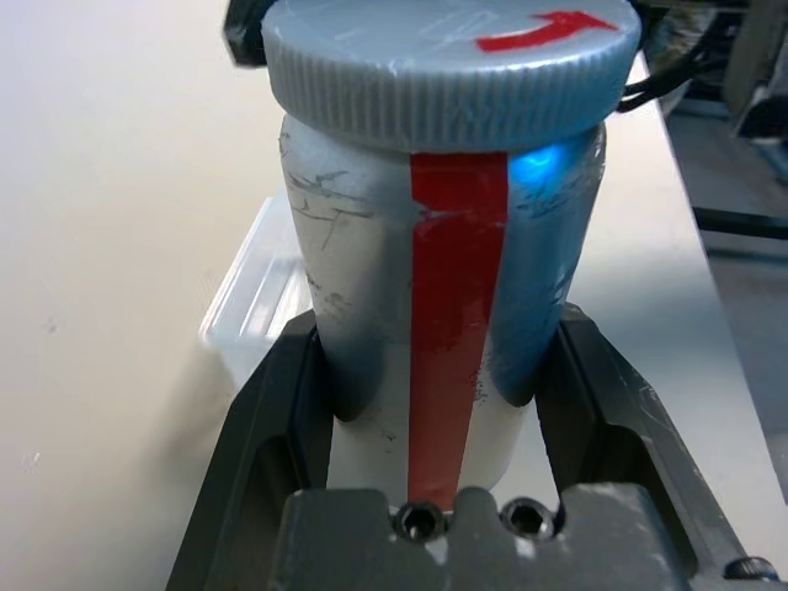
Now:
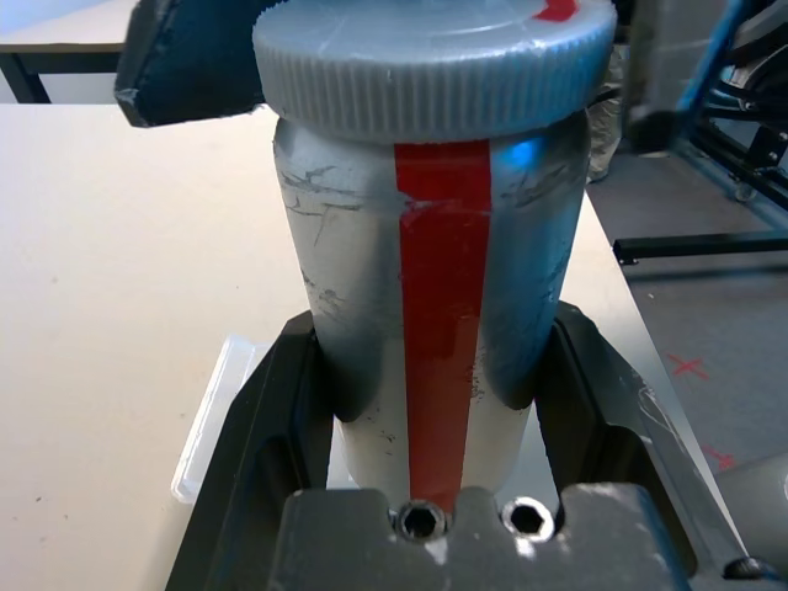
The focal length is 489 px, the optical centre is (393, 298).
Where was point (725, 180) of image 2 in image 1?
[780, 163]
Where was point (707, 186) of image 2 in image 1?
[760, 165]
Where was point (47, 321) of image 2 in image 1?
[76, 164]
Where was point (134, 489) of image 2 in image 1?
[155, 340]
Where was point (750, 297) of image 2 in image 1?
[776, 286]
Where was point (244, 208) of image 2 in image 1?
hidden
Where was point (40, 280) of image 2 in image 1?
[70, 122]
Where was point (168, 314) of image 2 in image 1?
[201, 178]
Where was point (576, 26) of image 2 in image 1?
moved
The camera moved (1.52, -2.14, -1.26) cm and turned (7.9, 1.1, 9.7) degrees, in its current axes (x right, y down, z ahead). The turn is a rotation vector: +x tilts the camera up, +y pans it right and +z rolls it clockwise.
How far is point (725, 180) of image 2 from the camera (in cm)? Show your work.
In image 1: (780, 163)
Lens distortion: small
With the camera's turn undone = (780, 163) rotated by (-7.9, -1.1, -9.7) degrees = (730, 176)
Disparity in x = 730 − 725 = 5 px, too small to triangulate
Depth by eye ≈ 188.6 cm
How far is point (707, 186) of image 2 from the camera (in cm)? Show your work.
In image 1: (760, 165)
Lens distortion: small
With the camera's turn undone = (760, 165) rotated by (-7.9, -1.1, -9.7) degrees = (713, 181)
Disparity in x = 713 − 707 = 6 px, too small to triangulate
Depth by eye ≈ 184.7 cm
